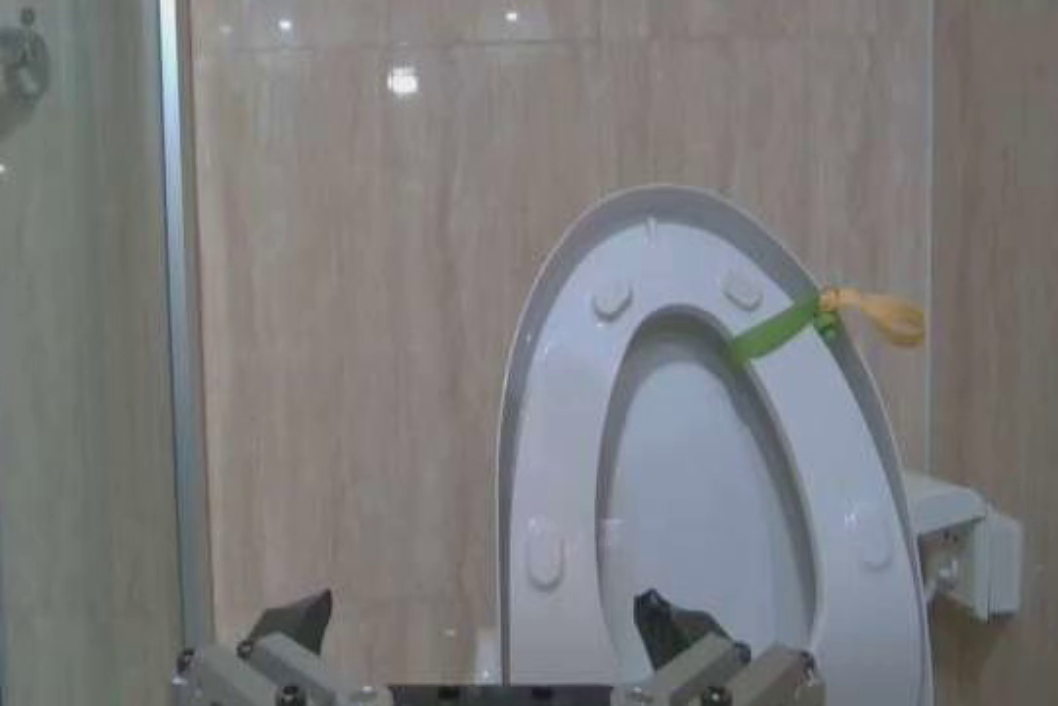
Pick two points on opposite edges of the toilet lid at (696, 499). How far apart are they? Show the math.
Real size ~ 37.5 cm
Edge pixels: (499, 499), (902, 499)
Size in the image = 902 - 499 = 403 px
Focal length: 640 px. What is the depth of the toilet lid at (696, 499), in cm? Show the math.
Distance = focal length * real size / size in the image = 640 * 37.5 / 403 = 59.6 cm
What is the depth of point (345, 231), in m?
0.945
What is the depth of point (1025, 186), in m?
0.791
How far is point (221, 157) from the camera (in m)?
0.957
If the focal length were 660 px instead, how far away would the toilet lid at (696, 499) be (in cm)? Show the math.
Distance = focal length * real size / size in the image = 660 * 37.5 / 403 = 61.4 cm
